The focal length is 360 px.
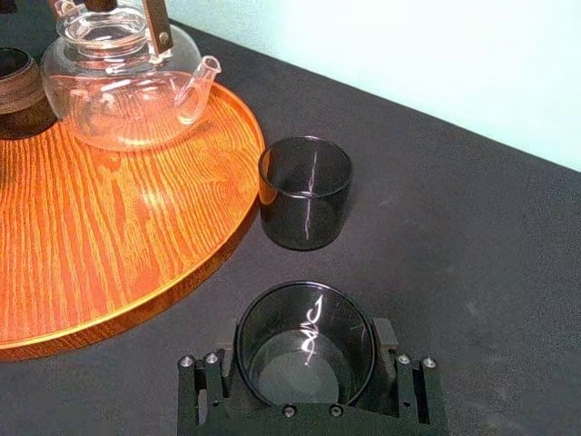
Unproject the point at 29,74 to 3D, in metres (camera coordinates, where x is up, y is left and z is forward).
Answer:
(0.135, 0.237, 0.319)

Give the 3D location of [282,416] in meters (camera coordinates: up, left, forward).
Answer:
(-0.066, 0.003, 0.121)

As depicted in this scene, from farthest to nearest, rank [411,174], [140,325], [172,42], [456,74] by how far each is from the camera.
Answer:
1. [456,74]
2. [411,174]
3. [172,42]
4. [140,325]

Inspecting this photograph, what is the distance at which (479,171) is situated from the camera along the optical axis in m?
0.330

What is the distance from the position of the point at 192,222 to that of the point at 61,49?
183mm

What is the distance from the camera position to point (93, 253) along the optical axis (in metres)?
0.258

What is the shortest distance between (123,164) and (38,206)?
75 millimetres

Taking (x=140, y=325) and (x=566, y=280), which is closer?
(x=140, y=325)

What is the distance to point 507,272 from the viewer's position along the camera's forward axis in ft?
0.848

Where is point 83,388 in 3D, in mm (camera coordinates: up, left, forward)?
(-94, 120, 202)

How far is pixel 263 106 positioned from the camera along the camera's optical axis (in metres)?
0.394

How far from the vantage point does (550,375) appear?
0.211m

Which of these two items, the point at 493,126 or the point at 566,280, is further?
the point at 493,126

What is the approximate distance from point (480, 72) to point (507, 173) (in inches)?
4.00

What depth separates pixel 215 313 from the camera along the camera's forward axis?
23.4 cm

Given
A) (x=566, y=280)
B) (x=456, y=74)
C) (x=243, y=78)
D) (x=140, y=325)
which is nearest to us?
(x=140, y=325)

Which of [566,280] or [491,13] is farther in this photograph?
[491,13]

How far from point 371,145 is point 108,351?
280 mm

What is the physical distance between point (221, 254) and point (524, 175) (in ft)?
0.926

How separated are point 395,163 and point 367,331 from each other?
20.4 centimetres

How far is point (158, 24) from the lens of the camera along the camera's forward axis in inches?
10.52

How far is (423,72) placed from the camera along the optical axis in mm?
372

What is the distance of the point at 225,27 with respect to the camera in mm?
502
